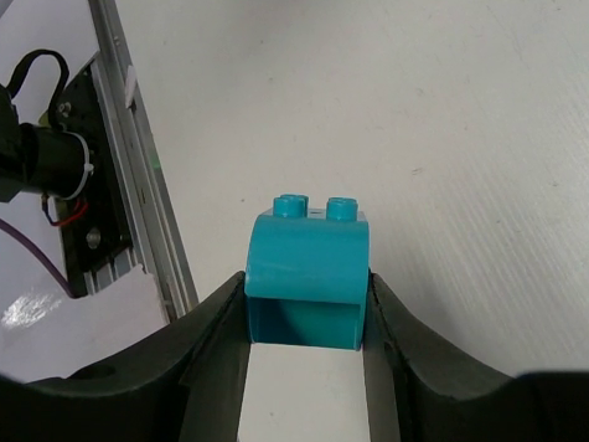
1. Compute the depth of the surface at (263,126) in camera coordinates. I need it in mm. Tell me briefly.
Maybe 371 millimeters.
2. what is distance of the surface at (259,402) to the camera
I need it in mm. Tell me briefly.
Its depth is about 344 millimeters.
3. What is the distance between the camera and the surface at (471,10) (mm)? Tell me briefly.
The surface at (471,10) sits about 282 millimeters away.
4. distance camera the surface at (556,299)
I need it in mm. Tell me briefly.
About 237 millimeters.
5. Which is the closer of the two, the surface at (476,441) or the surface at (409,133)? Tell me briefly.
The surface at (476,441) is the nearer one.
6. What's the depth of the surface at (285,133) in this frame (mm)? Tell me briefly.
That's 357 millimeters.
